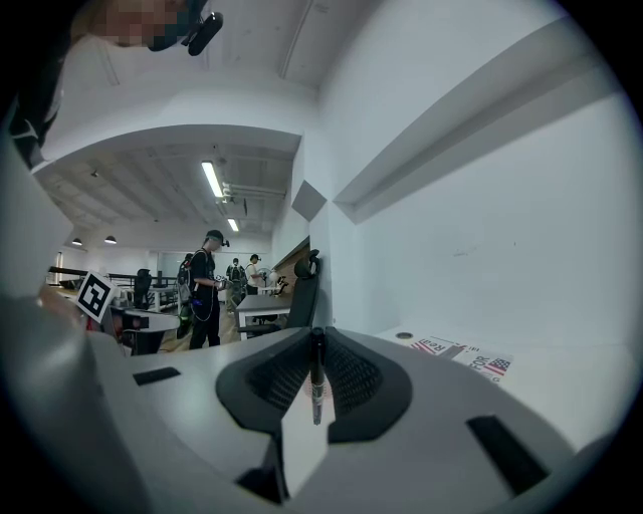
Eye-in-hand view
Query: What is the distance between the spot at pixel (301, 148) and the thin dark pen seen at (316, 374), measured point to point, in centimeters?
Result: 132.6 cm.
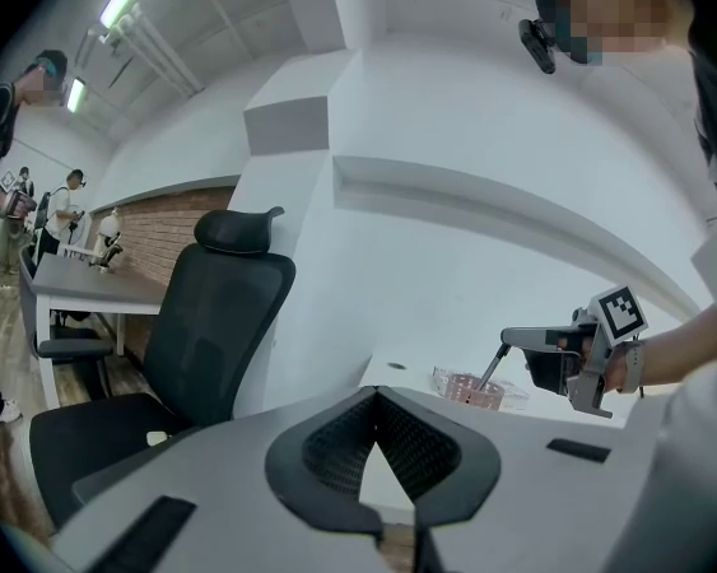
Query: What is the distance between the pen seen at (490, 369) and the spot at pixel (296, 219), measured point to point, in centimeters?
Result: 67.5 cm.
